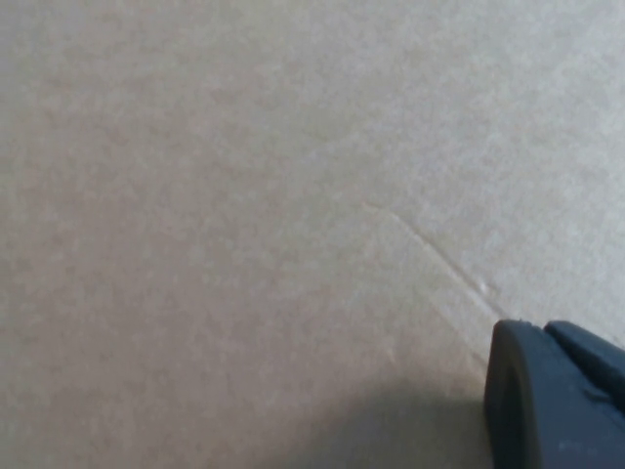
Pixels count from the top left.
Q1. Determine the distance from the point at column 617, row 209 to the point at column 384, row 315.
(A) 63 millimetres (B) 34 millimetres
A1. (A)

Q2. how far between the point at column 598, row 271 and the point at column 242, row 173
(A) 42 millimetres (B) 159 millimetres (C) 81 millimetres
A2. (C)

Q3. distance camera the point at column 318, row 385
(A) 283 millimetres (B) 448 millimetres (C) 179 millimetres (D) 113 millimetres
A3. (D)

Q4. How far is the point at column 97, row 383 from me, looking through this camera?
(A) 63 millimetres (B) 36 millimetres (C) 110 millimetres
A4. (C)

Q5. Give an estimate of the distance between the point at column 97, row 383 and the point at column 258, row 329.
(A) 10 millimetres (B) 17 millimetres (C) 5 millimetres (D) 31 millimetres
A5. (D)

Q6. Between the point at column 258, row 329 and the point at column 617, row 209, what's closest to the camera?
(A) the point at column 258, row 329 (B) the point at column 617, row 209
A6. (A)

